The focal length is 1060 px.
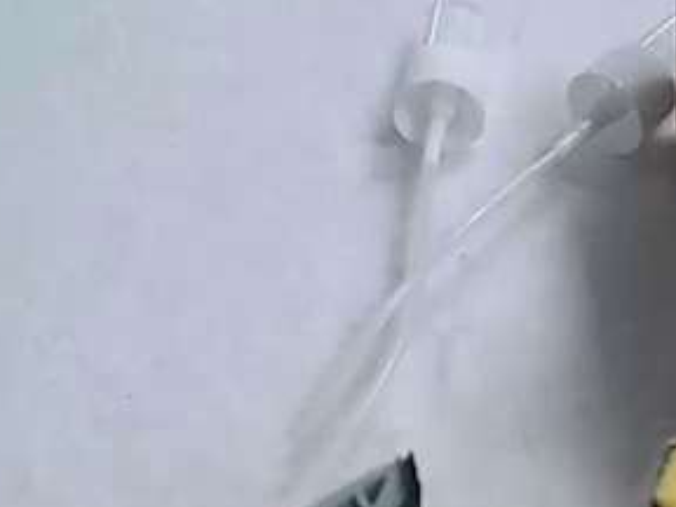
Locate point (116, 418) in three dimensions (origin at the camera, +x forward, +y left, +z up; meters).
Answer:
(0.230, 0.046, -0.035)

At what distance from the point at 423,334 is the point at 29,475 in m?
0.085

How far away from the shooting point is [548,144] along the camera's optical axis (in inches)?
9.96

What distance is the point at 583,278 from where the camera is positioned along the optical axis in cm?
23.0

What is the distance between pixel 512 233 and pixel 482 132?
32mm

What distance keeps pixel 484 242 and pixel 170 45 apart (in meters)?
0.110

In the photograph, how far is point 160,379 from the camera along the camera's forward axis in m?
0.234

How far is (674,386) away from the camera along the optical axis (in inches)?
8.33

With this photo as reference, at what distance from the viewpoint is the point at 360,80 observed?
0.277 metres

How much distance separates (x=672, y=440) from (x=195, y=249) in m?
0.116

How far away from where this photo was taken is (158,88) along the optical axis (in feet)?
0.944

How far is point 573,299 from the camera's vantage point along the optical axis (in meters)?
0.227

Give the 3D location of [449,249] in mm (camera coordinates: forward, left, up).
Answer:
(240, -25, 1)

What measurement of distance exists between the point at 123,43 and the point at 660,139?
0.483 ft

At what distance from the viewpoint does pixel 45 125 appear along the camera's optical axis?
0.286 meters

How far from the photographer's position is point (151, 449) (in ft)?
0.736

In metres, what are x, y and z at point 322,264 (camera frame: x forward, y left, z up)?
(0.245, 0.003, -0.002)

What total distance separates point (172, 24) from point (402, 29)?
0.210ft
